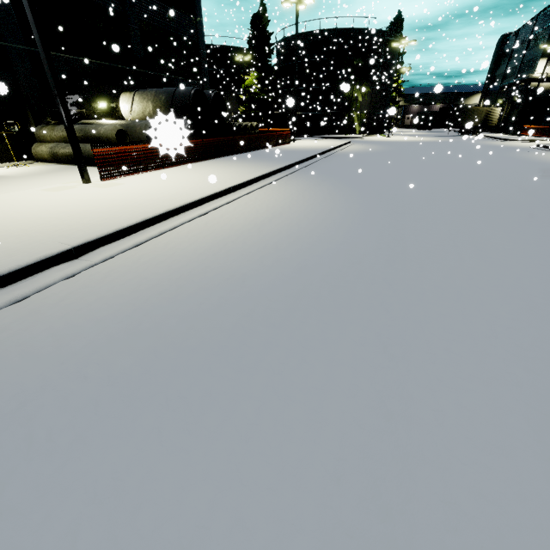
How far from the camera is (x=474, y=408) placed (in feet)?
7.05

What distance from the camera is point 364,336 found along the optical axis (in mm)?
2877

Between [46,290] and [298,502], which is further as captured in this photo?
[46,290]

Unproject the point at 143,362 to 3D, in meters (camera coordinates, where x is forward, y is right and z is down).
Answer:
(2.58, -1.24, 0.82)

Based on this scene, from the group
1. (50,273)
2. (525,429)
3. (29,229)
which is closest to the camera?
(525,429)

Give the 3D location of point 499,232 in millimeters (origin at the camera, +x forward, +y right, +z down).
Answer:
(5574, 4555, -862)

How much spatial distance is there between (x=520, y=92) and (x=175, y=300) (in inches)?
2319

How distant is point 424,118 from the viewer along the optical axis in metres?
57.9

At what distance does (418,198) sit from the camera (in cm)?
802

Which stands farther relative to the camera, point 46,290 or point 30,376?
point 46,290

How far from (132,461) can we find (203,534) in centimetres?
67

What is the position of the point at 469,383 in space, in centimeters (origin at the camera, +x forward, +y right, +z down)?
(236, 167, 93)

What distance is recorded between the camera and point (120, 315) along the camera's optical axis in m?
3.19

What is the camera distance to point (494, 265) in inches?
168

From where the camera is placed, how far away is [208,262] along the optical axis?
4.41 metres

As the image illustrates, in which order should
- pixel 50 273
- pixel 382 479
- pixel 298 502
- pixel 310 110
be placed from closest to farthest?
pixel 298 502
pixel 382 479
pixel 50 273
pixel 310 110

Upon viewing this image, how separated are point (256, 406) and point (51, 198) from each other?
8.00 meters

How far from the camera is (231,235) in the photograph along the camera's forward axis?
5.49 m

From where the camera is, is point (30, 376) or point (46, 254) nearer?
point (30, 376)

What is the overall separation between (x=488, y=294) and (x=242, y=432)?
3498 millimetres

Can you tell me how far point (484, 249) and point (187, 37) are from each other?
2922 cm

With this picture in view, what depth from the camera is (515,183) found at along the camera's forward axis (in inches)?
392

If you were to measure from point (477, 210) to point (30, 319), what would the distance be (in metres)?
9.00
